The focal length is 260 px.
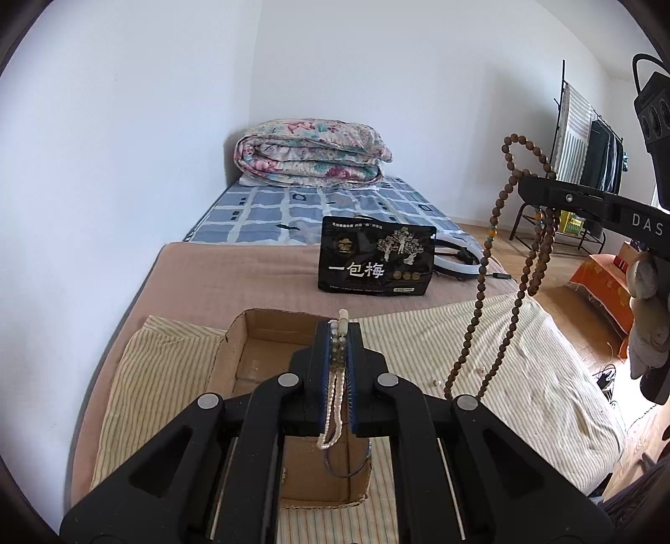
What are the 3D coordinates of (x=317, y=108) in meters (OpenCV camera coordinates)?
(-0.114, -0.963, 1.392)

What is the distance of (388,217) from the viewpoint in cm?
96.8

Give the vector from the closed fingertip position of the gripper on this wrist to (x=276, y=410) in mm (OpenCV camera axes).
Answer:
(-16, 6, -68)

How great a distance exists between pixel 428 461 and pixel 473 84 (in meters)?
2.122

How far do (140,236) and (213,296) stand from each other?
0.222m

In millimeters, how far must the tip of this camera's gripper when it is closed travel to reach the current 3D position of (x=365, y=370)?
47

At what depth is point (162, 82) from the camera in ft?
1.256

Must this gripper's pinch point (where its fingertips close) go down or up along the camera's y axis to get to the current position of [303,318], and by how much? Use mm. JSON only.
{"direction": "down", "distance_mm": 44}

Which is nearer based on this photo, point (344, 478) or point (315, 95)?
point (344, 478)

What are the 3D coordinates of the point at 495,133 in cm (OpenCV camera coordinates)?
(125.4, -102.4, 155.5)

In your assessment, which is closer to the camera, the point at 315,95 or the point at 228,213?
the point at 228,213

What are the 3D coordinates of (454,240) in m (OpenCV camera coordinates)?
(0.388, -0.077, 0.782)

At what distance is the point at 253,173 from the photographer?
1091 millimetres

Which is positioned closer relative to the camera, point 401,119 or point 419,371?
point 419,371

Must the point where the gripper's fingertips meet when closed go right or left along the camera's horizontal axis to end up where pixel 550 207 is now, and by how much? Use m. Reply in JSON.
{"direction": "right", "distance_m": 0.137}

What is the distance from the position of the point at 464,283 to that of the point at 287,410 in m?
0.632

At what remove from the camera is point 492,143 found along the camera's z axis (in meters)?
1.598

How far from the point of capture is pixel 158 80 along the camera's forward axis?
0.364 meters

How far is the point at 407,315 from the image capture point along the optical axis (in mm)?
475

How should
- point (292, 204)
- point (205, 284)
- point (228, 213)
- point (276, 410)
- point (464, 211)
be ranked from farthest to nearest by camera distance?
point (464, 211) > point (292, 204) > point (228, 213) > point (205, 284) > point (276, 410)

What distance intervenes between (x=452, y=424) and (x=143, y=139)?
0.631 metres

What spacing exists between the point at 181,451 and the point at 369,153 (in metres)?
1.223

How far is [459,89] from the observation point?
4.493 feet

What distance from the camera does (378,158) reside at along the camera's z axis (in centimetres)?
116.6

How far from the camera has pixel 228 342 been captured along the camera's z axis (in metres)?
0.314

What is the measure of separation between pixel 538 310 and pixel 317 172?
104.2 centimetres

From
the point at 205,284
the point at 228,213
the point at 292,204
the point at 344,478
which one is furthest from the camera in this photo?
the point at 292,204
